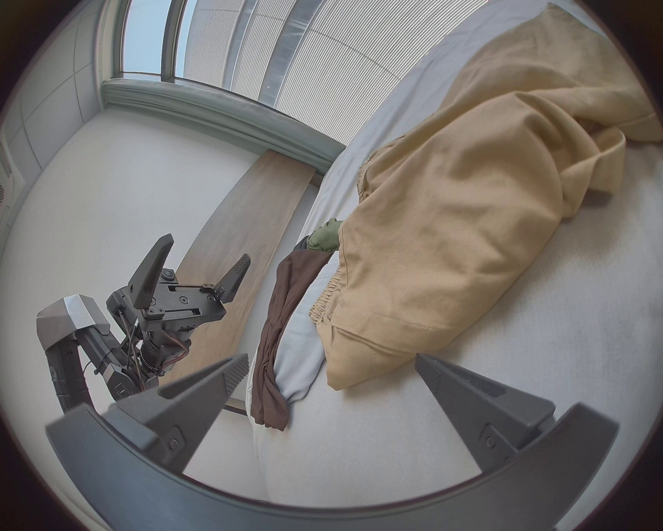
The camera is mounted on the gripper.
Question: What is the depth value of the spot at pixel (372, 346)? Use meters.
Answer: ~0.127 m

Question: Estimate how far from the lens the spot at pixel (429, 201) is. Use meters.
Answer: ~0.108 m

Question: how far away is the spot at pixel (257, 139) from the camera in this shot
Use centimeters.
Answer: ~102.0 cm

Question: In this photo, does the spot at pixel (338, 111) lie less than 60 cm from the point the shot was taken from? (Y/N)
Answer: N

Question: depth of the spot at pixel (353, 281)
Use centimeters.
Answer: ~18.0 cm

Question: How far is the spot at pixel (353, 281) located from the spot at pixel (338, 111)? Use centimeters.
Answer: ~117.9 cm

